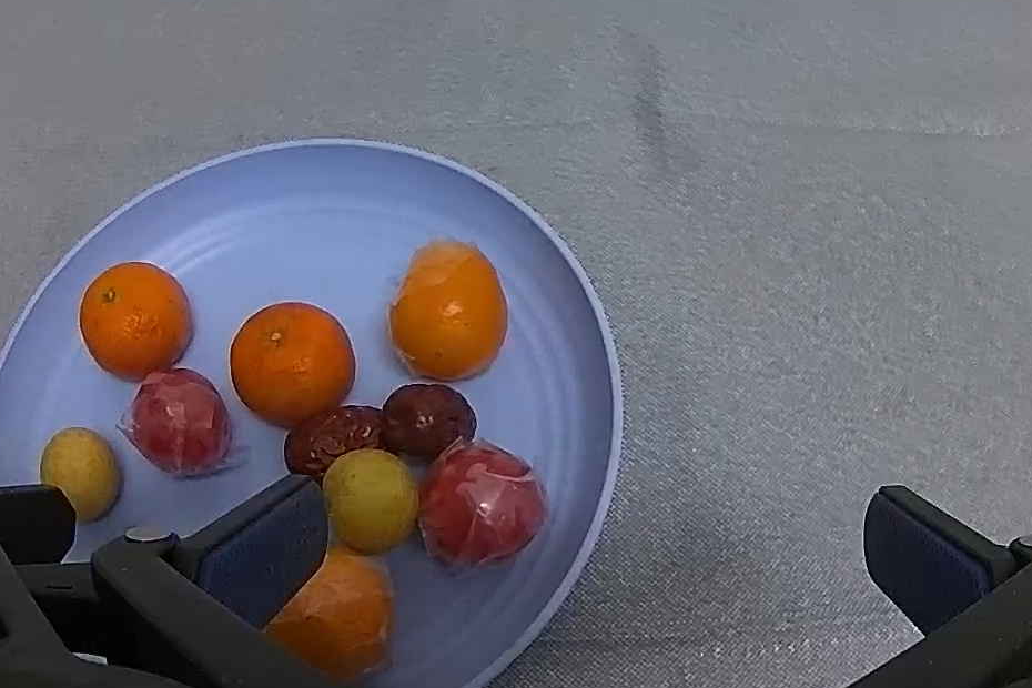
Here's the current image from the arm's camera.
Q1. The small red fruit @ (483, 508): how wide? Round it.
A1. Around 3 centimetres

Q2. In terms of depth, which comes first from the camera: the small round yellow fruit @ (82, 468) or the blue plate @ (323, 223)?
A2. The small round yellow fruit

